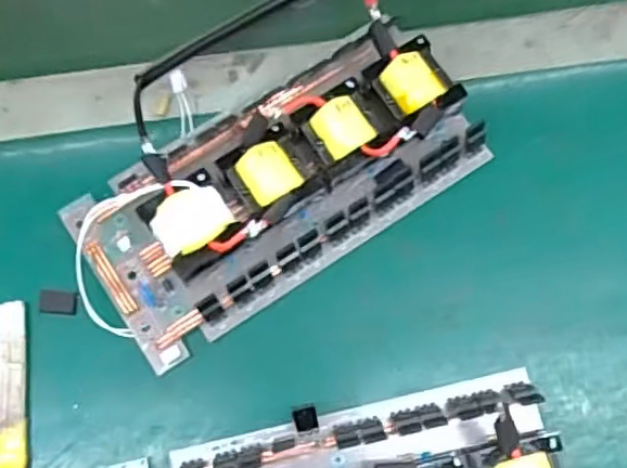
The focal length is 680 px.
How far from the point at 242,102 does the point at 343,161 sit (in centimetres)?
10.2

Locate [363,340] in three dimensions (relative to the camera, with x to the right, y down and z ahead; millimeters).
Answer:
(36, 76, 486)

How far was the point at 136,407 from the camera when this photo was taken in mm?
464

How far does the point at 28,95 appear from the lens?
52.0 cm

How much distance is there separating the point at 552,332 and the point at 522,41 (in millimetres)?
228

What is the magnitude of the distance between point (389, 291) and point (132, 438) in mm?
203

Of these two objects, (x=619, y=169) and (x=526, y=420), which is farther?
(x=619, y=169)

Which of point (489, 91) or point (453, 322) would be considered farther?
point (489, 91)

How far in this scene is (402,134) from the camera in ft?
1.517

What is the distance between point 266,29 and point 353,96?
106 millimetres

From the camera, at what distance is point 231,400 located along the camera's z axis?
1.545ft

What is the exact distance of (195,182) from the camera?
45.9cm

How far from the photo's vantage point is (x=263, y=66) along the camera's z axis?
53.0 centimetres

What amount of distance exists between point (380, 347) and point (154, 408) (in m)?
0.162

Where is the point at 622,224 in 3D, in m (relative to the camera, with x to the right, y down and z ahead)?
(0.230, -0.007, 0.507)

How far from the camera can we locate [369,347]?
48.5 centimetres

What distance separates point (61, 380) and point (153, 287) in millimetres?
89

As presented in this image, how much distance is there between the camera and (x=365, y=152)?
46.5 cm

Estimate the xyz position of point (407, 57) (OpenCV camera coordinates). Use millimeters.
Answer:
(65, -122, 474)

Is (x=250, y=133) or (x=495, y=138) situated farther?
(x=495, y=138)

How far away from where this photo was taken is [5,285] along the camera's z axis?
48.6 centimetres
